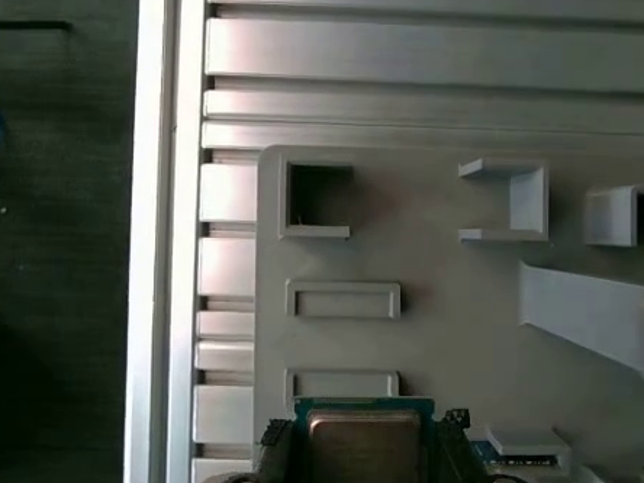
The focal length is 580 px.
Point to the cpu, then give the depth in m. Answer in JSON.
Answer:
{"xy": [363, 459], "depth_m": 0.152}

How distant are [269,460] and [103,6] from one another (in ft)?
4.071

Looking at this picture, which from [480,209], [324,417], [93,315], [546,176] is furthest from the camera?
[93,315]

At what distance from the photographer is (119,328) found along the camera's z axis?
1.169 m

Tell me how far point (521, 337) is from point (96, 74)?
3.614 ft

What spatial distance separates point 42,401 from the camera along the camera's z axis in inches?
46.30

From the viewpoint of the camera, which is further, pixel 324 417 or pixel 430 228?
pixel 430 228

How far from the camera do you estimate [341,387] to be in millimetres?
300

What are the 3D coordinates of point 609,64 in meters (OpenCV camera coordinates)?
(0.161, -0.099, 0.313)

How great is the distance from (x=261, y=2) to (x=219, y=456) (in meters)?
0.250

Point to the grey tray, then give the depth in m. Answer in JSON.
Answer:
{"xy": [447, 298], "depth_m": 0.309}

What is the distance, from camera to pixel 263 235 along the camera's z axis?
1.010ft

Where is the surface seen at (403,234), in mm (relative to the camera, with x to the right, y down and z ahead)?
(44, -4, 308)

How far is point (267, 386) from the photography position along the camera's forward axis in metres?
0.310

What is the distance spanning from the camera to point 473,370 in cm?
31.0

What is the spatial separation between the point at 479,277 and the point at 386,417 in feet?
0.564

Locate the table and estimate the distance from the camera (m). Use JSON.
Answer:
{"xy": [476, 51], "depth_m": 0.312}

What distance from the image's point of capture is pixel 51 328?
1.172 meters

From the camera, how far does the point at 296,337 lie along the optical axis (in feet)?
1.011

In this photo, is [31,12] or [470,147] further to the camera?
[31,12]
